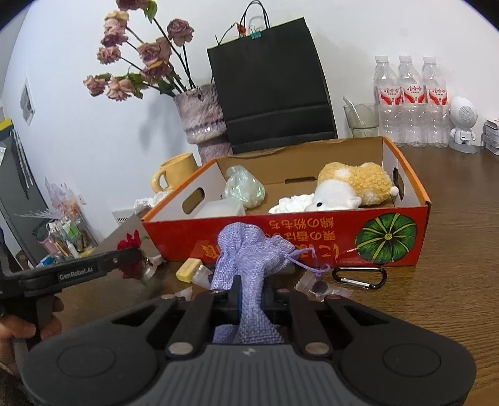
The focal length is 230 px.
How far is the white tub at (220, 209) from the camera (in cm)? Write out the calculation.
True span ≈ 6.5 cm
Edges: (200, 208), (243, 205)
Span in the image = sqrt((243 - 200)^2 + (208 - 205)^2) = 43 px
Distance = focal length * true span / span in the image = 230 * 6.5 / 43 = 34.8 cm
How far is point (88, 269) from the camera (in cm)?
16.4
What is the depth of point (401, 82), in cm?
36.9
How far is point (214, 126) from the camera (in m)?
0.563
